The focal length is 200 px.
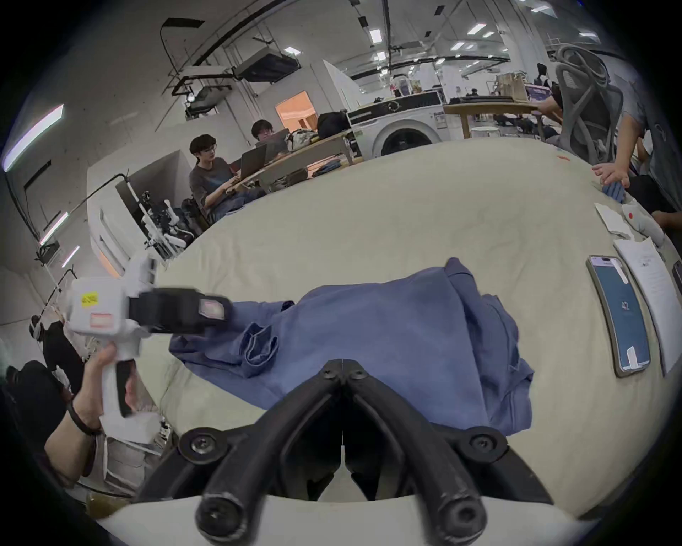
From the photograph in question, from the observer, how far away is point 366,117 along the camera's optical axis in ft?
3.174

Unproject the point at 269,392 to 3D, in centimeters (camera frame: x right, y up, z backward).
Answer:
(-6.6, -11.0, -15.9)

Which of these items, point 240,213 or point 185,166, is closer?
point 240,213

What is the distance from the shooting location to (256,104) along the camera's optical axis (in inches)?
168.97

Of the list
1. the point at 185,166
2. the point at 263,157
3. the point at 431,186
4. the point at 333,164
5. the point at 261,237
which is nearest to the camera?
the point at 431,186

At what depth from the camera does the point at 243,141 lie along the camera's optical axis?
4.780 meters

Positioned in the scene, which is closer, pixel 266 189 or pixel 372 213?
pixel 372 213

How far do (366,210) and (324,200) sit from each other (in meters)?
0.219

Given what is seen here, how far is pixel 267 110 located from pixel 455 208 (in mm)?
6883

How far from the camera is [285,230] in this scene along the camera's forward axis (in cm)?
49.6

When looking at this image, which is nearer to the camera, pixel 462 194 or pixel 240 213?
pixel 462 194

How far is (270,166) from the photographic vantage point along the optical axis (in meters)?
1.174

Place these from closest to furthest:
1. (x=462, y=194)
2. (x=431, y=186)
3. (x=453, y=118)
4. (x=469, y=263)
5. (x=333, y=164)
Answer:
1. (x=469, y=263)
2. (x=462, y=194)
3. (x=431, y=186)
4. (x=453, y=118)
5. (x=333, y=164)

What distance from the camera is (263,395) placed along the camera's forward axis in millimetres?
159

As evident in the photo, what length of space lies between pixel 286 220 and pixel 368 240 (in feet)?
1.101

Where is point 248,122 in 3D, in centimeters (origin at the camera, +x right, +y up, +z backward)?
(-266.5, 435.2, -437.0)

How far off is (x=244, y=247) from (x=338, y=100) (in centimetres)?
605.5

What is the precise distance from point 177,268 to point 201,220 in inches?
171.00

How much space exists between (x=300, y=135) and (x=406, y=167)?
96.1 centimetres

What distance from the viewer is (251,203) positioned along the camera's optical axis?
120.3 cm

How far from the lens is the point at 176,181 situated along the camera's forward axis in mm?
3713

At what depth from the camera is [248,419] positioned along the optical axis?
0.156m

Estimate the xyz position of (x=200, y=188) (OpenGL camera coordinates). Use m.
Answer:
(-1.201, 0.727, -1.365)
